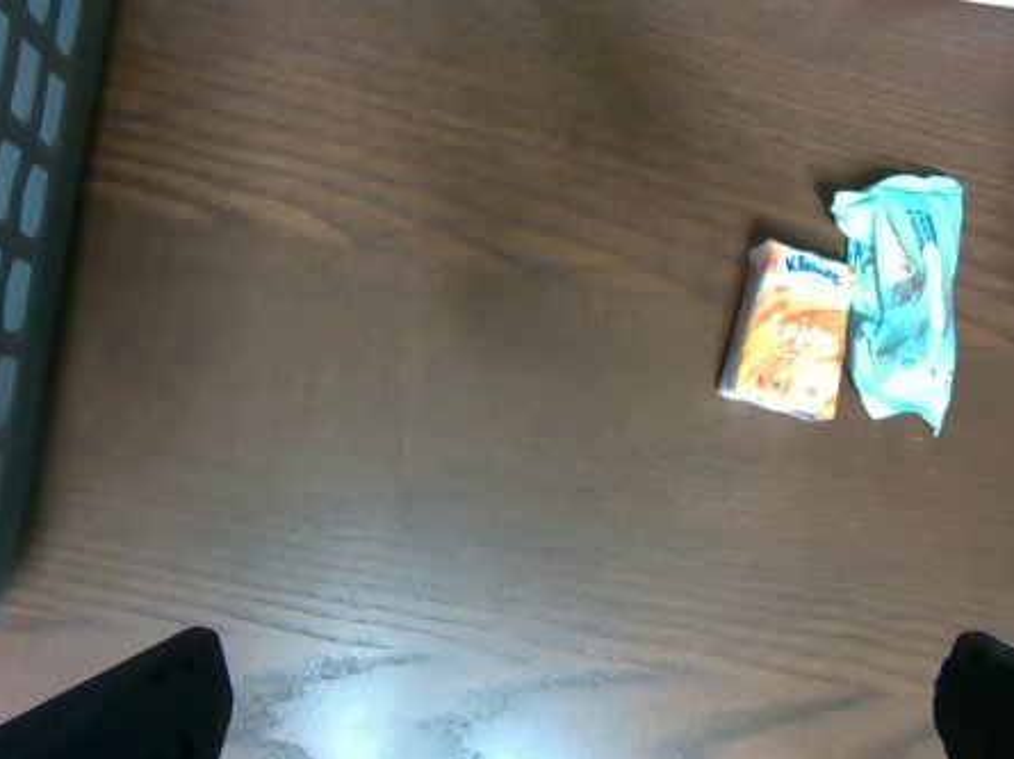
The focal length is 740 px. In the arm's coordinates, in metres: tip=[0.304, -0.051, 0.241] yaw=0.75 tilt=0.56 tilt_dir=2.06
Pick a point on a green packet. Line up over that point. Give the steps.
Green packet: at (898, 217)
Where the gripper would land: (491, 529)
Offset right in the image: about 0.179 m
Offset up in the image: about 0.144 m
Image right, in the arm's axes = (cos(yaw), sin(yaw)) = (cos(0.75), sin(0.75)) = (0.732, 0.682)
Image up, in the arm's axes = (-sin(yaw), cos(yaw)) = (-0.682, 0.732)
Move = offset right * image right + offset up * image up = 0.179 * (0.732, 0.682) + 0.144 * (-0.682, 0.732) = (0.033, 0.227) m
Target = tip + move = (0.304, -0.051) + (0.033, 0.227) = (0.337, 0.176) m
Length of the move = sqrt(0.033^2 + 0.227^2) = 0.229 m
Lined up already (within 0.02 m)? 0.229 >= 0.02, so no
